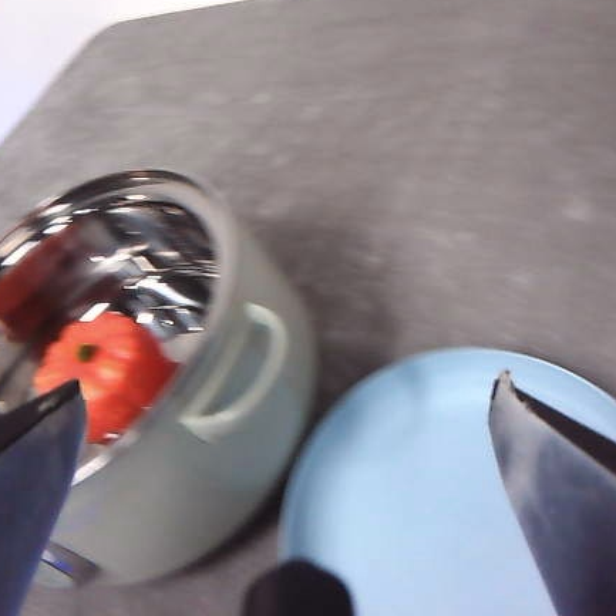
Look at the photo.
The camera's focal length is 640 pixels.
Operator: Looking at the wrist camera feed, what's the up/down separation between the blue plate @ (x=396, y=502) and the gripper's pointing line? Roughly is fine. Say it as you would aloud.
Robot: Seven inches down
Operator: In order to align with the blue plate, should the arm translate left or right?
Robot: Right
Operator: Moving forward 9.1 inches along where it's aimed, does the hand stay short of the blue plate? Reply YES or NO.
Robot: NO
